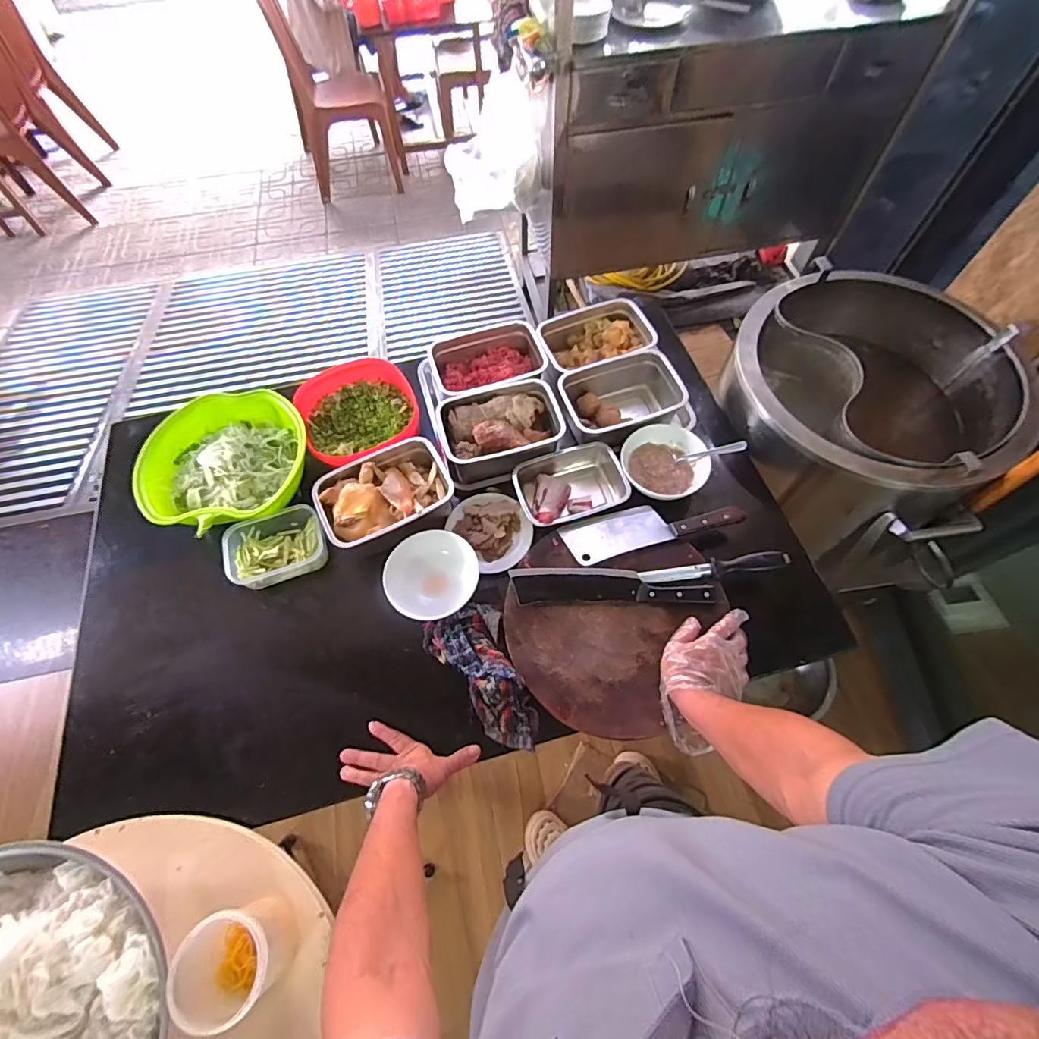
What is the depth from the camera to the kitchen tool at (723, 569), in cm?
75.8
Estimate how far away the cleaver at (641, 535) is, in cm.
80.7
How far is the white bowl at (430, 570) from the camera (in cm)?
78.8
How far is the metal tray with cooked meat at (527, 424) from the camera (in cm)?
89.7
